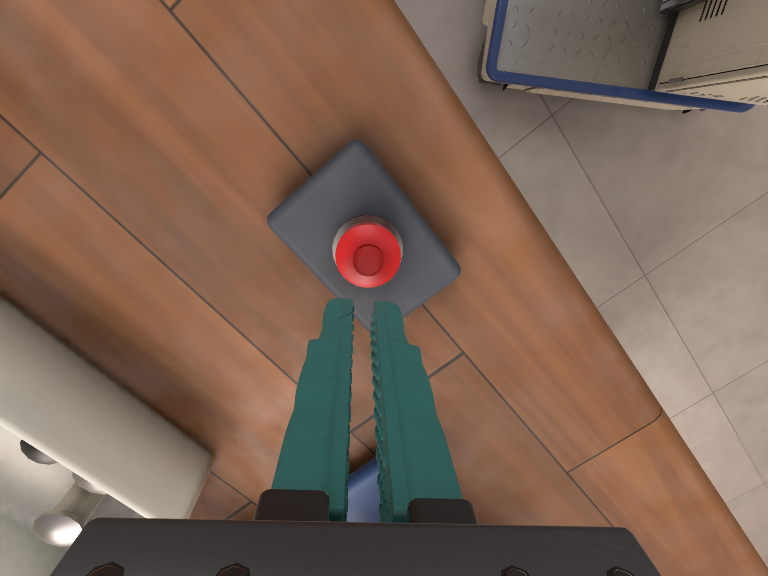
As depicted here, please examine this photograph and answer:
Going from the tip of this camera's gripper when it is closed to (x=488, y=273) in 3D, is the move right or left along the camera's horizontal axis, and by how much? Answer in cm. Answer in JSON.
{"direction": "right", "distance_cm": 6.8}

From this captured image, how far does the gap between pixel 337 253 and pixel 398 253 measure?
0.03 meters

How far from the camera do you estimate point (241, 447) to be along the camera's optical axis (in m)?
0.25

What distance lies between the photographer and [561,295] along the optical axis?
22.3cm

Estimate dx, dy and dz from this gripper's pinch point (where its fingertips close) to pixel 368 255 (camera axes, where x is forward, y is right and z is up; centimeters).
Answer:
(-0.1, 0.3, 2.7)

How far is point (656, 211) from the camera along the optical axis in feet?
3.49

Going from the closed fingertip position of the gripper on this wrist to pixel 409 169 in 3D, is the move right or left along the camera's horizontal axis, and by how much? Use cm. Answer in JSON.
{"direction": "right", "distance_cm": 2.2}

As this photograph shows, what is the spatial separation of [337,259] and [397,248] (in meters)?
0.03

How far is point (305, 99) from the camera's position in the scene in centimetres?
17.9

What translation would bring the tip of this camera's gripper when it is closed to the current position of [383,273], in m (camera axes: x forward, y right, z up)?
(0.009, 0.009, 0.019)

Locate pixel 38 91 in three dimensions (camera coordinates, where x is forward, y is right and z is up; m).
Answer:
(0.172, -0.154, 0.087)

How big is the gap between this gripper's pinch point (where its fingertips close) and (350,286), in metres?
0.03

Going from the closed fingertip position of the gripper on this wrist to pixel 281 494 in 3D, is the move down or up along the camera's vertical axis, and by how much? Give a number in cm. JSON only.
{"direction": "down", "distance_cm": 2.4}

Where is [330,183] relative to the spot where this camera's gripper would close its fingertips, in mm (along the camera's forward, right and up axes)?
(9, -15, 60)

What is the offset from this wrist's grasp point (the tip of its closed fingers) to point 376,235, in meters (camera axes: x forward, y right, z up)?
(0.003, 0.006, 0.036)

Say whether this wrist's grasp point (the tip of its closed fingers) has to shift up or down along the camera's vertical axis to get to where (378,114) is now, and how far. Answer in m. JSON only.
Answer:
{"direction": "up", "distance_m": 0.095}

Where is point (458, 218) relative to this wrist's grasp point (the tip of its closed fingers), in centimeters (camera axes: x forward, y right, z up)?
(3.6, 4.9, 4.9)

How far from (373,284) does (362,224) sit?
0.093 ft

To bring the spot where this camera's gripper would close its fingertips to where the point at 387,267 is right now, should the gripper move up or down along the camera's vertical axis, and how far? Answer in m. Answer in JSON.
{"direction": "up", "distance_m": 0.022}

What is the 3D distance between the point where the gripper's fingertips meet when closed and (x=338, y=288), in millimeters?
33
